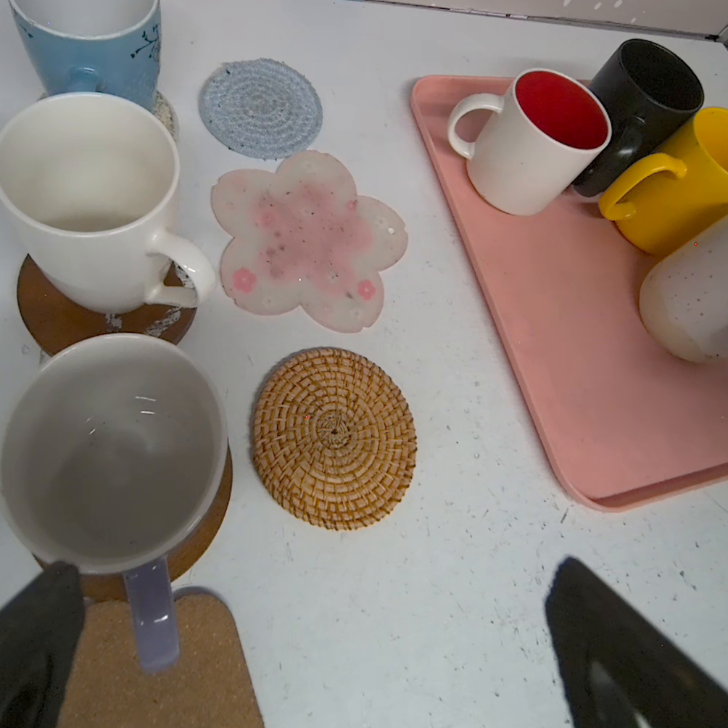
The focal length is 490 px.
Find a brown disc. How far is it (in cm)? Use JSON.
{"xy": [331, 423], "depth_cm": 31.2}
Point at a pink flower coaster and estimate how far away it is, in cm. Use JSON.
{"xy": [317, 235], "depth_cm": 37.7}
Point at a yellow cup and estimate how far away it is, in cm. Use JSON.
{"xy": [689, 201], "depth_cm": 39.0}
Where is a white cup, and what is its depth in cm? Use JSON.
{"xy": [85, 156], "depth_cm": 26.7}
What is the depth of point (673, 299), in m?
0.370
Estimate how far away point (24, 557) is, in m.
0.251
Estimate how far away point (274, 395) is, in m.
0.311
